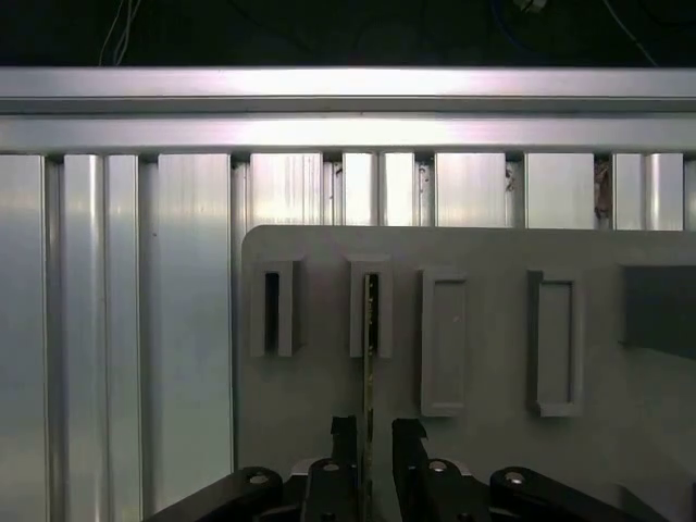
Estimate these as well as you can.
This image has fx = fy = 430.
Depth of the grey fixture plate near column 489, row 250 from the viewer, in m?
0.179 m

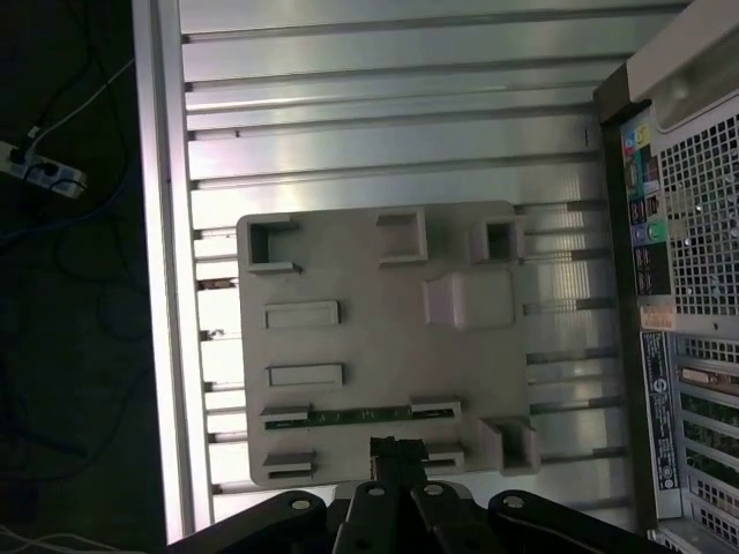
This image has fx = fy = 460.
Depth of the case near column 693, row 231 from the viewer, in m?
0.287 m

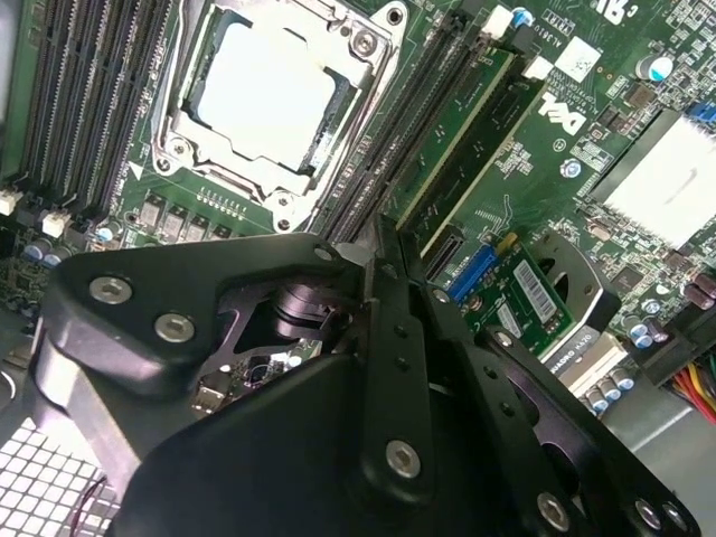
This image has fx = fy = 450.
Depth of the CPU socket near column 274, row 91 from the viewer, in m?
0.165 m

